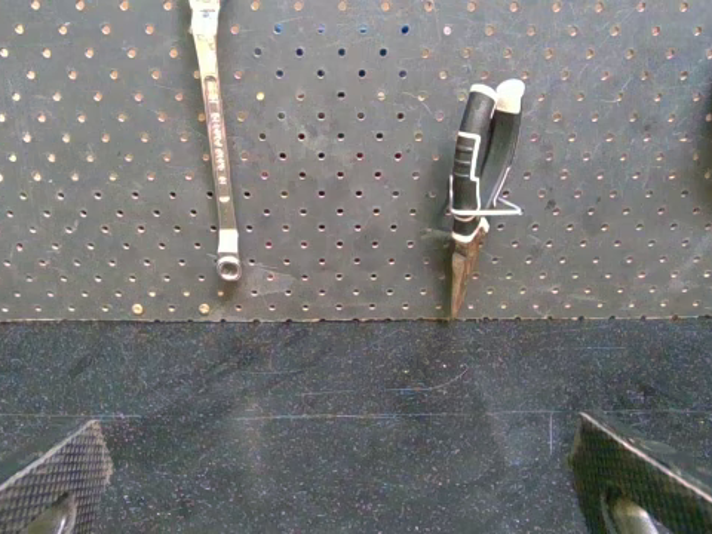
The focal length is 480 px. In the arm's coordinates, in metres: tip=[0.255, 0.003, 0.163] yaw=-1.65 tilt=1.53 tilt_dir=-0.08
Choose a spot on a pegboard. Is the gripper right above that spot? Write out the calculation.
Pegboard: pixel (42, 149)
Where the gripper would land: below the image
Error right in the image: about -0.207 m
Error up in the image: about 0.238 m
Image right, in the arm's axes = (cos(yaw), sin(yaw)) = (cos(-1.65), sin(-1.65)) = (-0.079, -0.997)
Image up, in the arm's axes = (-sin(yaw), cos(yaw)) = (0.997, -0.079)
Move = error right * image right + error up * image up = -0.207 * (-0.079, -0.997) + 0.238 * (0.997, -0.079) = (0.254, 0.188) m
Goal = tip + move = (0.255, 0.003) + (0.254, 0.188) = (0.509, 0.191) m
Length of the move = sqrt(0.254^2 + 0.188^2) = 0.316 m
Lined up (within 0.02 m)? 0.316 >= 0.02, so no
